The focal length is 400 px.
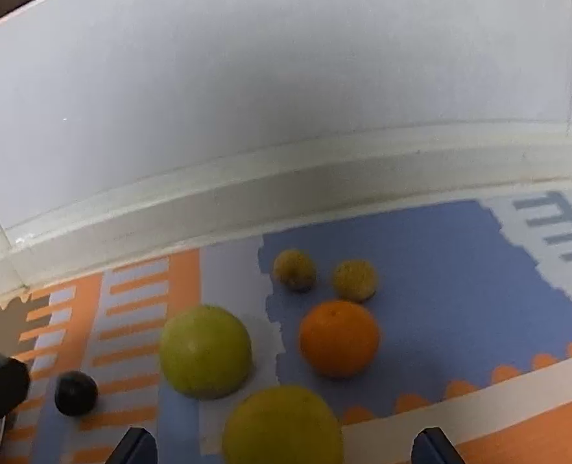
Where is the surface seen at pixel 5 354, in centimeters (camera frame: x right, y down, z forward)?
(-22.7, 8.5, 25.2)

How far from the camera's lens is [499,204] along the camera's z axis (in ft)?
1.029

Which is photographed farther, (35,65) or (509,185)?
(509,185)

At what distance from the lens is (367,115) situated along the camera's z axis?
32.5 cm

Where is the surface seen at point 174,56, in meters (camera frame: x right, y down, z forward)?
(-0.082, -0.138, 0.276)

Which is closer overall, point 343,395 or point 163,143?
point 343,395

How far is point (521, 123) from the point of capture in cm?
34.1

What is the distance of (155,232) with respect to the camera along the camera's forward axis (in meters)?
0.331

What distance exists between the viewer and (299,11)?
0.274 m

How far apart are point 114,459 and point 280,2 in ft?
0.983

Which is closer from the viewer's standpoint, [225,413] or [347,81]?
[225,413]

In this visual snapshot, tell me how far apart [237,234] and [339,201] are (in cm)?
9.2

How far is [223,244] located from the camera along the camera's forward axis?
12.29 inches

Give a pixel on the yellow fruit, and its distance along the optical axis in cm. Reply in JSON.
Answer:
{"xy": [281, 446], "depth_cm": 12.3}

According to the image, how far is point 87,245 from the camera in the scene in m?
0.324

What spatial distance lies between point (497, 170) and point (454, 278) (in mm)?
166

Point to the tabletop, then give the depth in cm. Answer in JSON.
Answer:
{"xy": [569, 439], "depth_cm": 13.4}

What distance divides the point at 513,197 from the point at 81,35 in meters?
0.380

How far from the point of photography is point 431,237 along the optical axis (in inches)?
11.28
